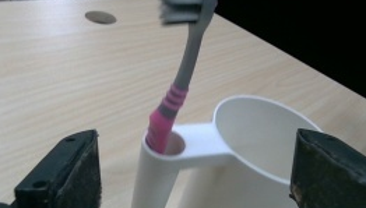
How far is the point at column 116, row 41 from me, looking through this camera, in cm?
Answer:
approximately 43 centimeters
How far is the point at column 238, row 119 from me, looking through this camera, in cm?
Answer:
approximately 21 centimeters
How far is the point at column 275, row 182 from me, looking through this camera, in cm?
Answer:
approximately 14 centimeters
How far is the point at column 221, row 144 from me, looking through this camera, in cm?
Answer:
approximately 15 centimeters
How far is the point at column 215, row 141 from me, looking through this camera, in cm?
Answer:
approximately 15 centimeters
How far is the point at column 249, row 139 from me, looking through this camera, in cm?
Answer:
approximately 22 centimeters
